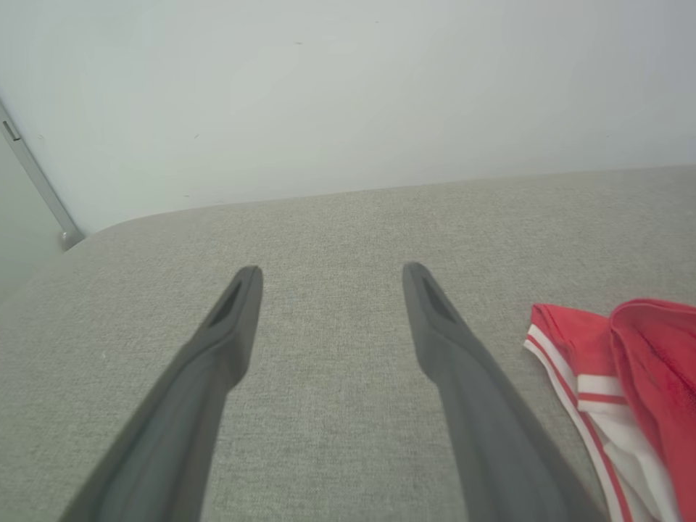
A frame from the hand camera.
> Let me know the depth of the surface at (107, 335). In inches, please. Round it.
11 in
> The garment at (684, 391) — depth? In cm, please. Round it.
15 cm
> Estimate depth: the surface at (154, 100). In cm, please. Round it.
59 cm
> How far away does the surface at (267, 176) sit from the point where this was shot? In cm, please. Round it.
65 cm
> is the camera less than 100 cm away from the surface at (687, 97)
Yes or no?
Yes
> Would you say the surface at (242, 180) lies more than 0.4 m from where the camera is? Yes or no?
Yes
